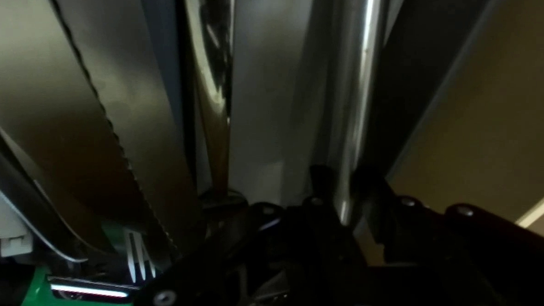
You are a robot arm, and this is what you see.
the spot at pixel (116, 6) z distance from camera:
11 centimetres.
the spot at pixel (533, 143) or the spot at pixel (108, 207) farther away:
The spot at pixel (108, 207).
the spot at pixel (101, 117) depth estimate:
13 centimetres.
